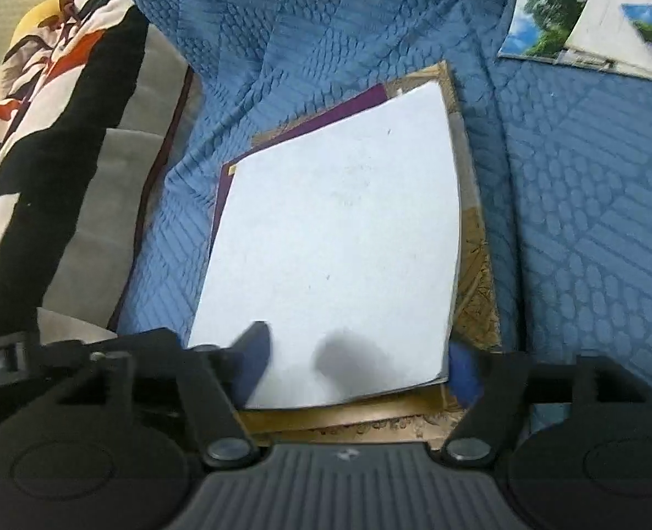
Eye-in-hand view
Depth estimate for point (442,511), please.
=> 46 millimeters
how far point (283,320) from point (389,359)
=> 67 millimeters
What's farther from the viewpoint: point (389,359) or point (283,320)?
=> point (283,320)
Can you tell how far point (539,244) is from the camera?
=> 203 millimeters
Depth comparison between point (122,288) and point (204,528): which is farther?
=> point (122,288)
